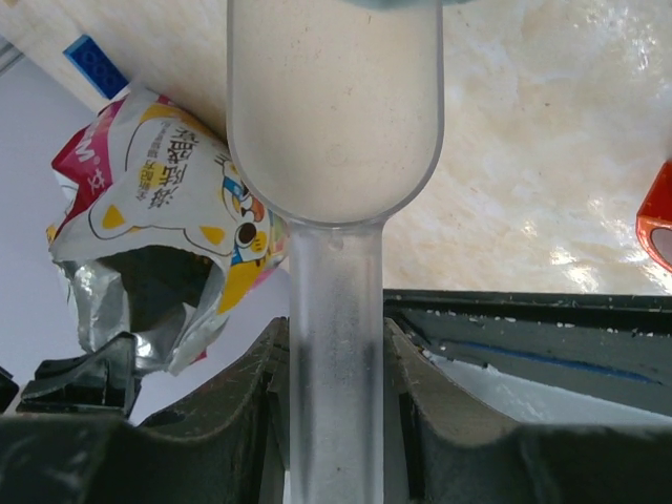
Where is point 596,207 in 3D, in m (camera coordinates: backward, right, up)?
(-0.233, 0.137, 0.024)

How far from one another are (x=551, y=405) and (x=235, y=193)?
436 millimetres

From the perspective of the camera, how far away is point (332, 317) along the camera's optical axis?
115 mm

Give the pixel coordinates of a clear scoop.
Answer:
[334, 105]

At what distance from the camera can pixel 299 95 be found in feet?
0.360

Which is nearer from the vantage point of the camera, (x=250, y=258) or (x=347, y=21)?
(x=347, y=21)

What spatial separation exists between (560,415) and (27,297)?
0.885 meters

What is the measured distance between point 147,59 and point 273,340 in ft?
1.482

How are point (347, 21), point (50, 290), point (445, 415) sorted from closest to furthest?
1. point (445, 415)
2. point (347, 21)
3. point (50, 290)

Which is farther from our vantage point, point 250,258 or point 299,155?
point 250,258

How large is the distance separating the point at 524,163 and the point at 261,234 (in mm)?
275

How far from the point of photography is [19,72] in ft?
2.771

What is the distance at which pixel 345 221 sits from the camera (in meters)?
0.114

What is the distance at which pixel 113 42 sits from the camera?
1.606 feet

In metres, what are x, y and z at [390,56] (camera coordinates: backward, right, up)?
(-0.109, 0.013, 0.047)

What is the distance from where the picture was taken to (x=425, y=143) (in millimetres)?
116

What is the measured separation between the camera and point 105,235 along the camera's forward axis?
363 mm

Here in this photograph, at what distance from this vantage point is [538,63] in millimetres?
187
